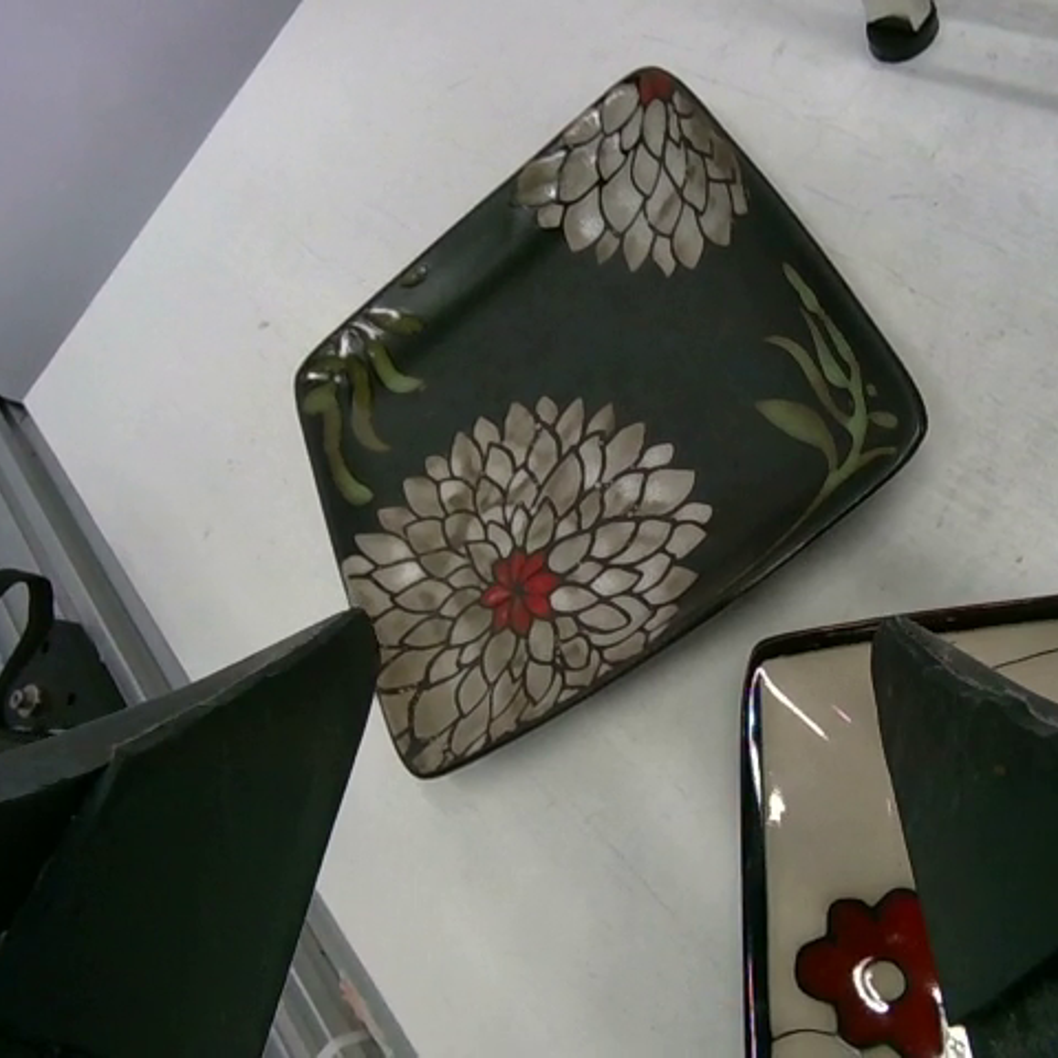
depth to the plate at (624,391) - 11.6 inches
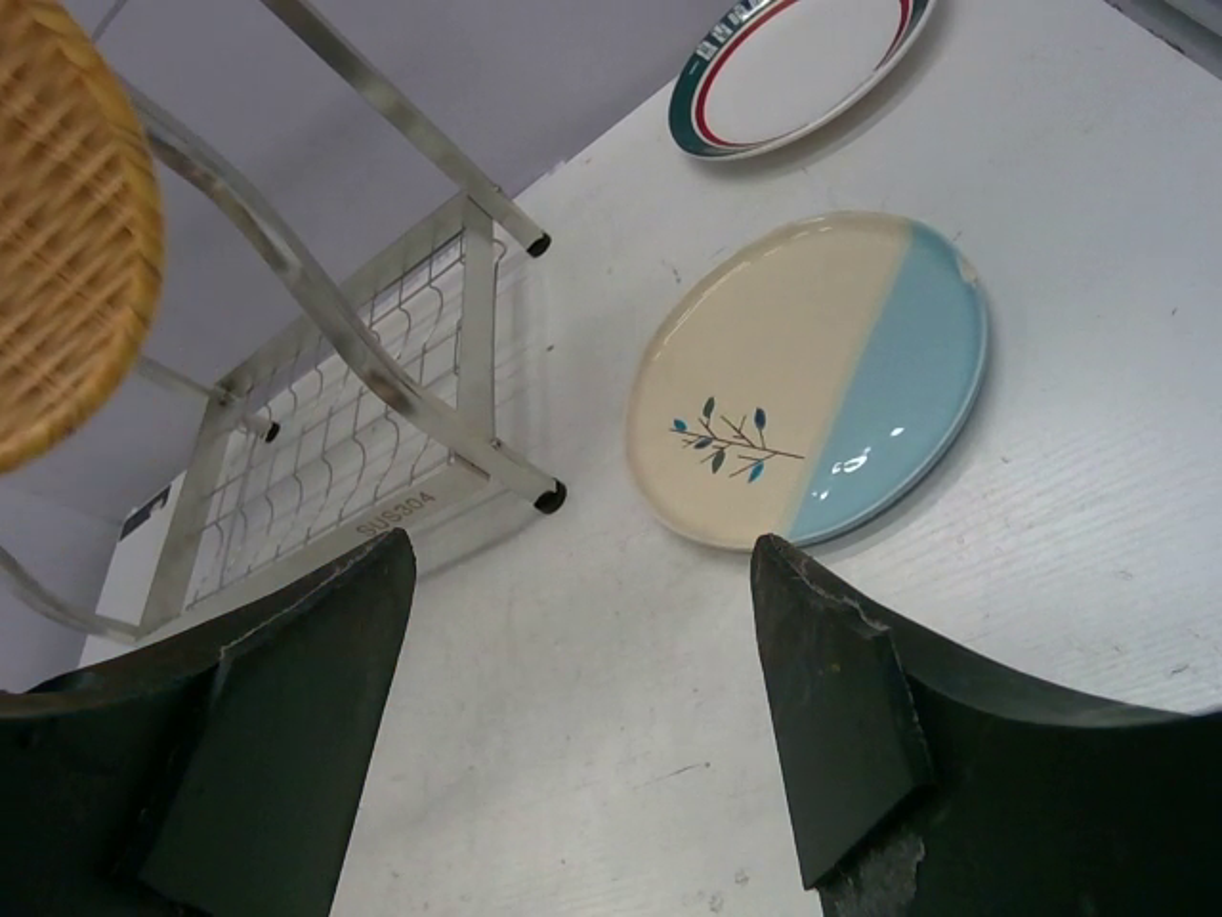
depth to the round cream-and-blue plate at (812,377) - 15.4 inches
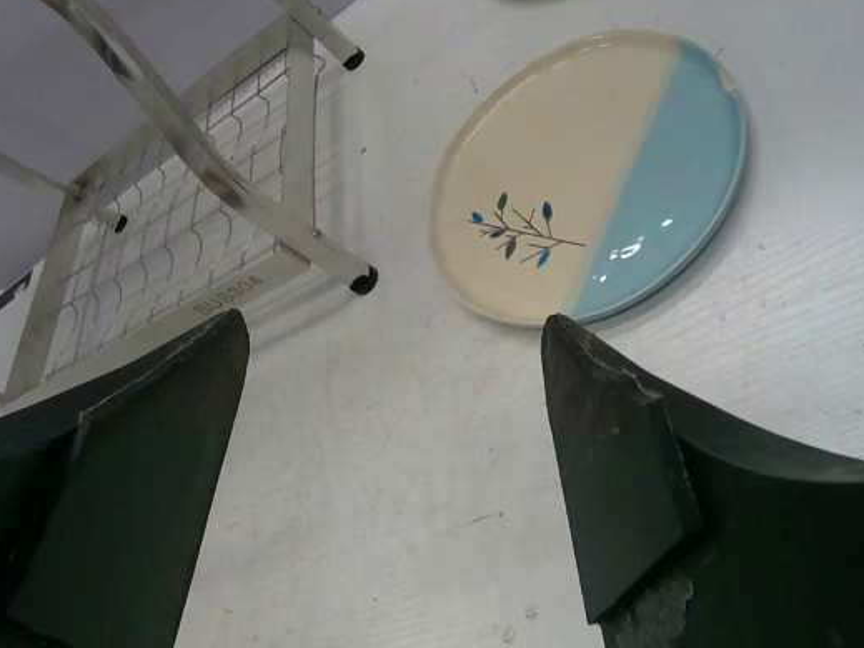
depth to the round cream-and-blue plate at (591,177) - 15.3 inches
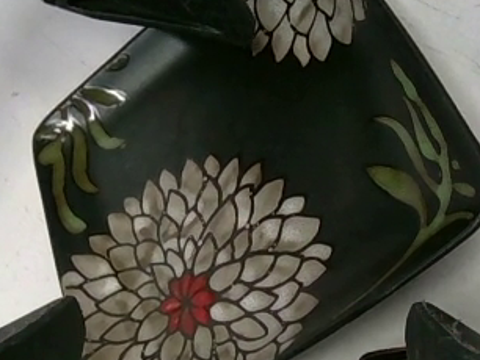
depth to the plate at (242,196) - 11.0 inches
